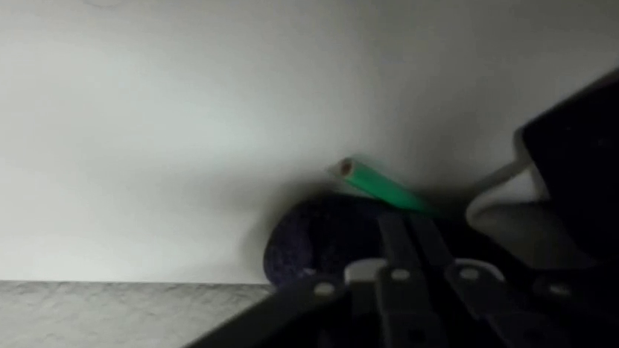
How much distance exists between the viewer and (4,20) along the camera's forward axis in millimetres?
139

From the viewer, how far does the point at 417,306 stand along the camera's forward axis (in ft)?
0.369

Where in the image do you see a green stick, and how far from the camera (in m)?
(383, 187), 0.196 m

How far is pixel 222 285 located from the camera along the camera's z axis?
0.272m

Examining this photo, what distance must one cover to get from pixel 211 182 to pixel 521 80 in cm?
10.8

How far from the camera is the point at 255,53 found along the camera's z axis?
0.150 m

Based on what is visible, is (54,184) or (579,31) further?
(54,184)

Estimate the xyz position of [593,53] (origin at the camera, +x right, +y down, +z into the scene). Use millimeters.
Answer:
(78, -33, 153)

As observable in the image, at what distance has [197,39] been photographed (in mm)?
146

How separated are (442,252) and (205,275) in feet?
0.480

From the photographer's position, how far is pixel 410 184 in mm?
202

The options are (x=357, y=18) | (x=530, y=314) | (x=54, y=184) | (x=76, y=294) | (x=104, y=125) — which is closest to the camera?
(x=530, y=314)

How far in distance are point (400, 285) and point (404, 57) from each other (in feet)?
0.213

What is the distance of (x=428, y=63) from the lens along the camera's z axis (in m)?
0.155

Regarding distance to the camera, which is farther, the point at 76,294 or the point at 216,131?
the point at 76,294

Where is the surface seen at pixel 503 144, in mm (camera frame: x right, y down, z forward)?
(65, -10, 184)

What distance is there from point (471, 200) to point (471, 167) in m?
0.022

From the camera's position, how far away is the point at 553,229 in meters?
0.189
